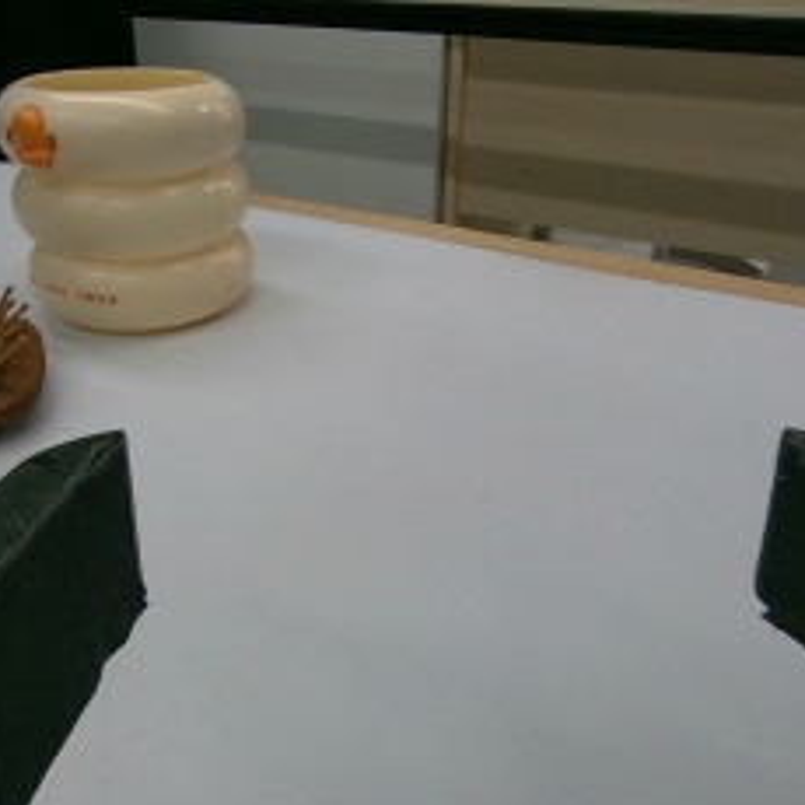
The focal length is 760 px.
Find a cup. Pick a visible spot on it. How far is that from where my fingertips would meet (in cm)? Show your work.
Where the fingertips would meet: pixel (443, 464), depth ≈ 11.2 cm
Cup: pixel (124, 194), depth ≈ 30.1 cm
Forward = object depth − fingertip depth = 30.1 − 11.2 = 18.9 cm
Right of the fingertips ≈ -11.2 cm
Down from the fingertips ≈ -9.6 cm
Total distance = √(forward² + right² + down²) = √(18.9² + (-11.2)² + (-9.6)²) = 24.0 cm
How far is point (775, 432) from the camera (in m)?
0.27
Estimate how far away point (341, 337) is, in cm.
33.5
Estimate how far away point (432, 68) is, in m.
1.41
